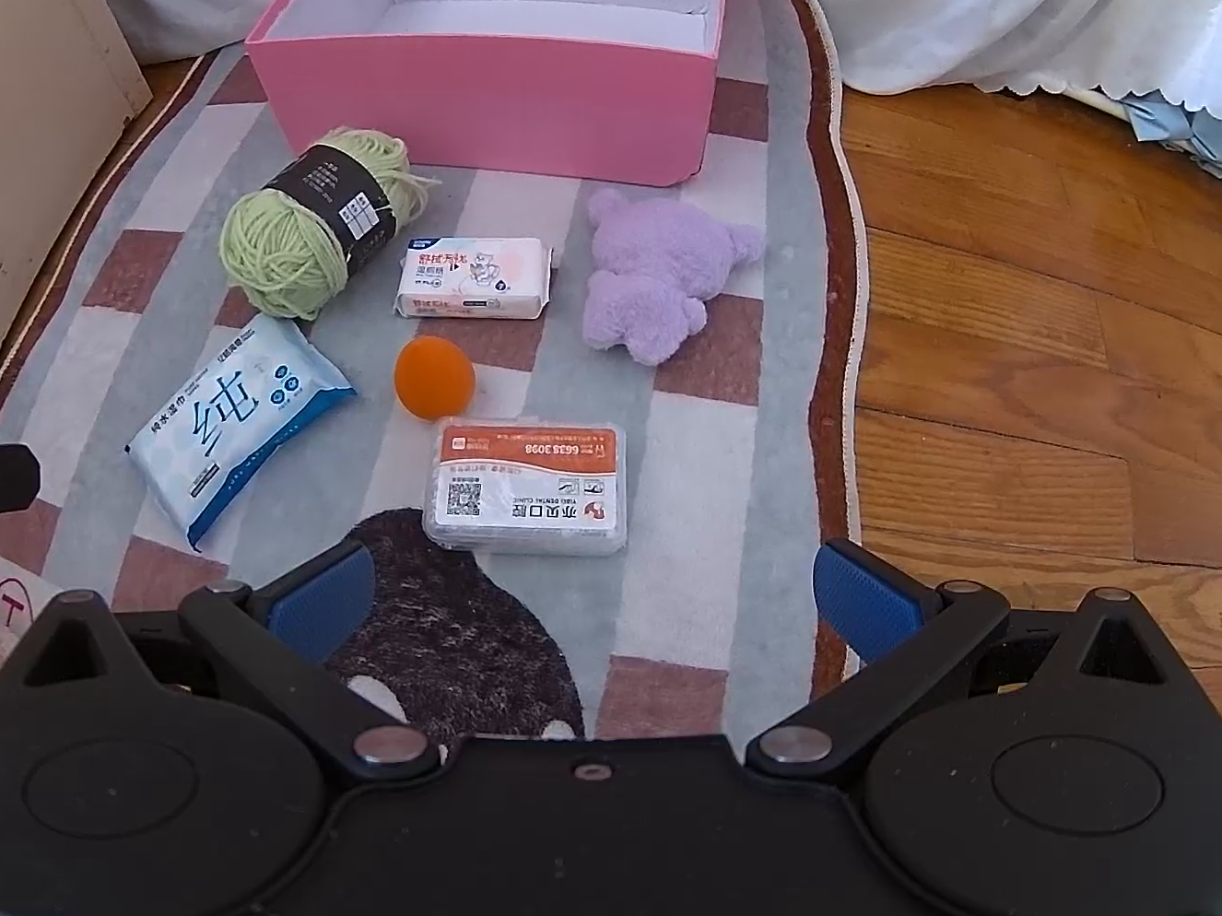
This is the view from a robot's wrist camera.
If this image were shown on a transparent display and viewed from its front, is the green yarn ball located at x=299, y=230 to the right or left of the purple plush toy?
Answer:
left
On the horizontal interval spanning the centers of the orange ball located at x=434, y=377 and the blue-white tissue pack located at x=236, y=426, which end, right or left, is the blue-white tissue pack located at x=236, y=426 at?
Answer:
left
Suppose another picture is butted against this photo's right edge. Is the green yarn ball located at x=299, y=230 nearer that shared border than the opposite edge?
Answer:
no
Going by the picture, should the blue-white tissue pack located at x=236, y=426 be shifted left or right to make it less off-centre?
Answer:
right
Looking through the back of a transparency of this image, is the orange ball located at x=434, y=377 on the left or right of the purple plush toy?
Answer:
right
